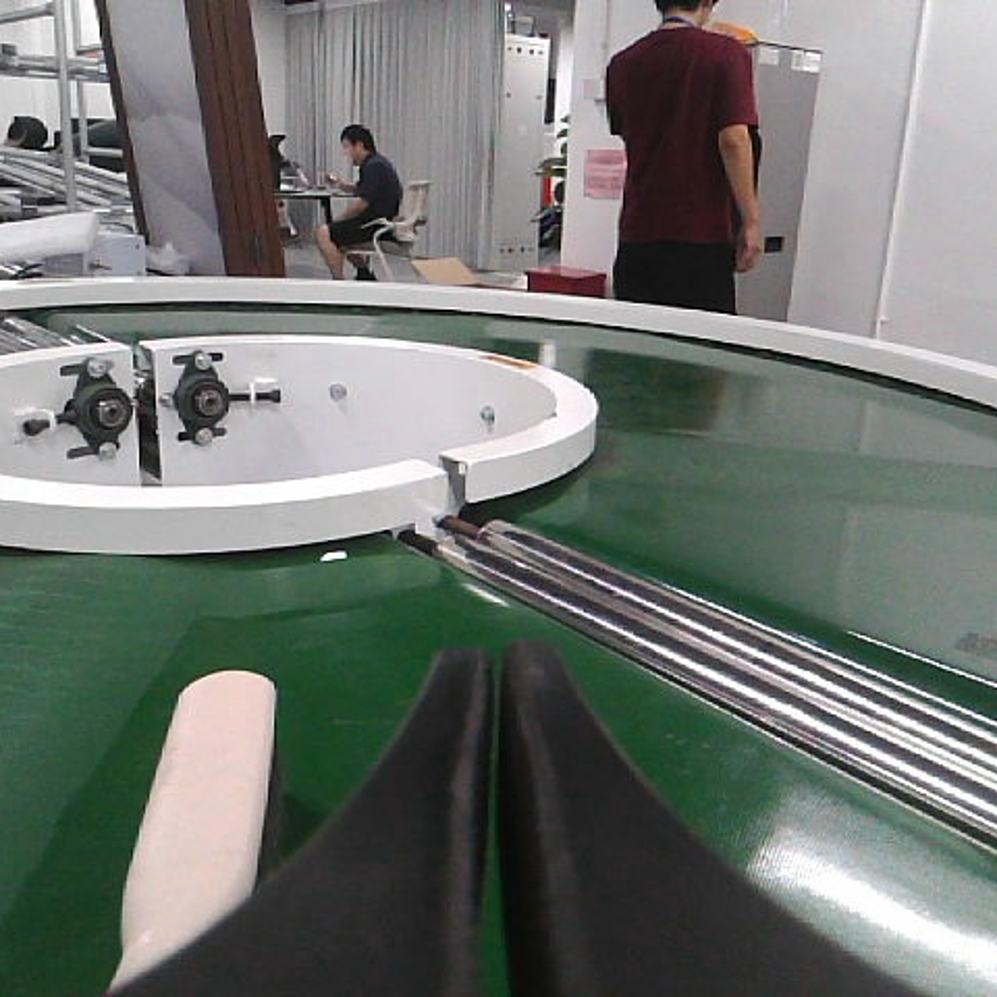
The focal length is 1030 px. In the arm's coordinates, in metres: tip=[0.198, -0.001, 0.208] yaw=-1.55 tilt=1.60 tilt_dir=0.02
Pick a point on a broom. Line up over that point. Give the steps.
Broom: at (206, 813)
Where the gripper would land: below the image
Error right in the image: about -0.083 m
Error up in the image: about 0.168 m
Image right, in the arm's axes = (cos(yaw), sin(yaw)) = (cos(-1.55), sin(-1.55)) = (0.021, -1.000)
Image up, in the arm's axes = (-sin(yaw), cos(yaw)) = (1.000, 0.021)
Move = error right * image right + error up * image up = -0.083 * (0.021, -1.000) + 0.168 * (1.000, 0.021) = (0.166, 0.087) m
Target = tip + move = (0.198, -0.001) + (0.166, 0.087) = (0.364, 0.086) m
Distance to move = sqrt(0.166^2 + 0.087^2) = 0.187 m
Lined up before the move (within 0.02 m)? 0.187 >= 0.02, so no
